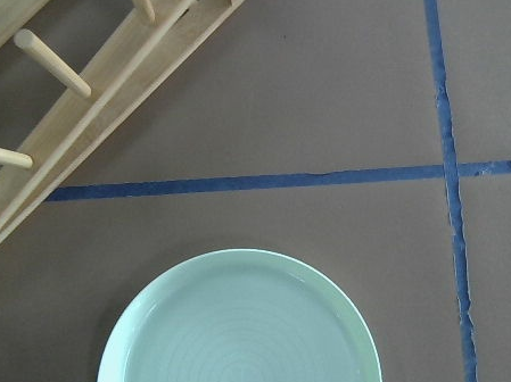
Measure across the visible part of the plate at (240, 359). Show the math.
Physical size ≈ 18.4 cm
Opposite edges: (102, 355), (377, 355)
Apparent size = 377 - 102 = 275 px
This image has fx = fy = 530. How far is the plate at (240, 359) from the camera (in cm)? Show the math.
Distance = focal length × physical size / apparent size = 530 × 18.4 / 275 = 35.5 cm
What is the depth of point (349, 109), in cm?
39.1
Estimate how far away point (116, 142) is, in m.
0.378
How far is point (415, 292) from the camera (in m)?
0.379
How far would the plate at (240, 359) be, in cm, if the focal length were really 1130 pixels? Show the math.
Distance = focal length × physical size / apparent size = 1130 × 18.4 / 275 = 75.6 cm
